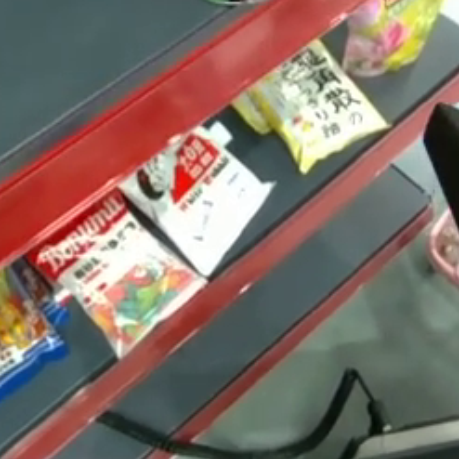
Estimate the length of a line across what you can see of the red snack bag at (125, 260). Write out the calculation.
Real size ≈ 10.8 cm
Edge pixels: (80, 303), (152, 236)
Size in pixels = √((152 − 80)² + (303 − 236)²) = 98 px
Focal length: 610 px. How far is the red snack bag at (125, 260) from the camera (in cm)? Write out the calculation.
Distance from the camera = focal length × real size ÷ size in pixels = 610 × 10.8 ÷ 98 = 67.2 cm
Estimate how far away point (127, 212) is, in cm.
68.5
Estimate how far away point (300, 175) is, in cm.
74.5
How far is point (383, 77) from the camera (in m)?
0.807
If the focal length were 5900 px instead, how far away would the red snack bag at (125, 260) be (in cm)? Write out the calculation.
Distance from the camera = focal length × real size ÷ size in pixels = 5900 × 10.8 ÷ 98 = 650.2 cm
